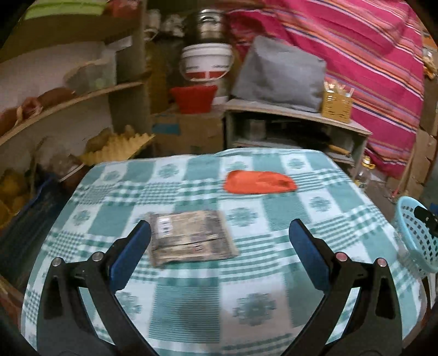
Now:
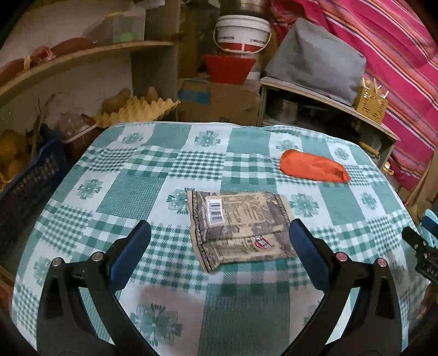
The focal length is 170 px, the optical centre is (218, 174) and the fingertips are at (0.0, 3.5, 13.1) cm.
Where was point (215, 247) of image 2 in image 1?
[161, 251]
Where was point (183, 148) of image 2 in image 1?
[149, 180]
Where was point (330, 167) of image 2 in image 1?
[275, 180]
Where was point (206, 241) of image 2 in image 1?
[156, 248]
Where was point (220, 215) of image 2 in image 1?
[168, 229]
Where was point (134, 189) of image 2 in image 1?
[112, 216]
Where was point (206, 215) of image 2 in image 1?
[158, 230]
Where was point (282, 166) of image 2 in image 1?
[226, 187]
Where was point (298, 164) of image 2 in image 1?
[243, 182]
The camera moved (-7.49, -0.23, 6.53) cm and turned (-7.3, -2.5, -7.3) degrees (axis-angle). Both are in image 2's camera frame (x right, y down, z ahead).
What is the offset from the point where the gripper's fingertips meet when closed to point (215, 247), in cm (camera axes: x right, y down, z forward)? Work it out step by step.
Same point in image 1: (161, 251)
Lens distortion: too large to triangulate
Estimated depth ~ 15.3 cm
Right of the camera ~ -0.4 cm
Down from the camera ~ 7.0 cm
Offset = (right, down, depth) - fingertips = (-0.4, 7.0, 15.3) - (0.0, 3.5, 13.1) = (-0.4, 3.5, 2.2) cm
Between the fingers? no
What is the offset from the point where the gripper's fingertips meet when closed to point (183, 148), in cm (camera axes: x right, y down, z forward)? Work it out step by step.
Same point in image 1: (149, 180)
Lens distortion: too large to triangulate
Estimated depth ~ 29.8 cm
Right of the camera ~ -6.4 cm
Down from the camera ~ -4.7 cm
Offset = (right, down, depth) - fingertips = (-6.4, -4.7, 29.8) - (0.0, 3.5, 13.1) = (-6.4, -8.2, 16.7) cm
Between the fingers? no
